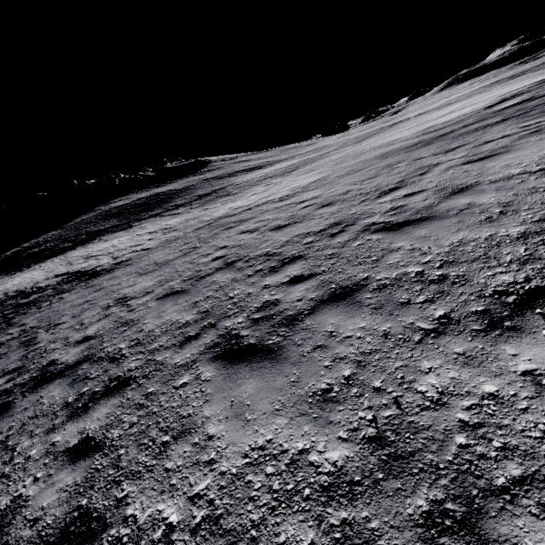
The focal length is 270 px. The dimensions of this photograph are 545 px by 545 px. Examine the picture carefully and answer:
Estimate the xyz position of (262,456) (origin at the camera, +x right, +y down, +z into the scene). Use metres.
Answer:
(-0.09, 1.72, 2.55)

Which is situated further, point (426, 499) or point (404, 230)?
point (404, 230)

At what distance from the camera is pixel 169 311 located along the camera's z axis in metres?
6.42

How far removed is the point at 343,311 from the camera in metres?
3.93

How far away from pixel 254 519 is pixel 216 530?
331mm

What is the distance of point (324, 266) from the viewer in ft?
17.6

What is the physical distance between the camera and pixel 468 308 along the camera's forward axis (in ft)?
10.2

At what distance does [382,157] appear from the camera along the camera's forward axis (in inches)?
545

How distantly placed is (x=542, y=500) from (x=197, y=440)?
9.30 feet

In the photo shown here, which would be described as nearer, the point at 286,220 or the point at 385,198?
the point at 385,198

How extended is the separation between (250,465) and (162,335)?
3.63 m

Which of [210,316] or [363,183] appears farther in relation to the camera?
[363,183]

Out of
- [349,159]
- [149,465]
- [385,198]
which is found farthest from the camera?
[349,159]

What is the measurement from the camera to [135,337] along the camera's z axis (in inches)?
232

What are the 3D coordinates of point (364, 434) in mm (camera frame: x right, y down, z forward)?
(801, 1407, 2363)

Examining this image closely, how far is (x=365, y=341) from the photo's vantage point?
328 cm

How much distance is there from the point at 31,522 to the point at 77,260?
22.8 meters

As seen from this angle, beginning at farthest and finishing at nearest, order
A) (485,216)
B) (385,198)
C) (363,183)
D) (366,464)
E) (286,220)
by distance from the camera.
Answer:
(363,183), (286,220), (385,198), (485,216), (366,464)

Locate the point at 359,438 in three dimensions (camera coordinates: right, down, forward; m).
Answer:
(0.75, 1.44, 2.35)

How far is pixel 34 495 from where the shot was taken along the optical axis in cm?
328

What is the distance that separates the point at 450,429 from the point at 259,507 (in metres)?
1.65

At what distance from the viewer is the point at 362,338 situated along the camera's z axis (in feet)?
11.0

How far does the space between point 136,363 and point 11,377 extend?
4593 millimetres
